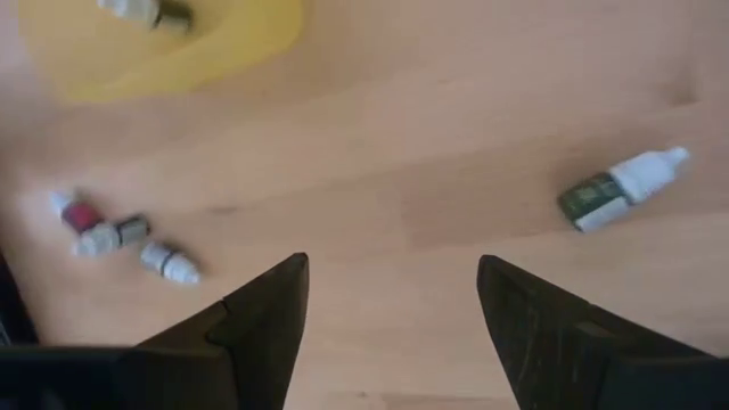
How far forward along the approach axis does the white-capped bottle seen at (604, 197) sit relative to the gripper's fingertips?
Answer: 5.5 centimeters
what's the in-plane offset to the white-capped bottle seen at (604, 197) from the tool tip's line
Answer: 9.5 centimeters right, 0.2 centimeters up
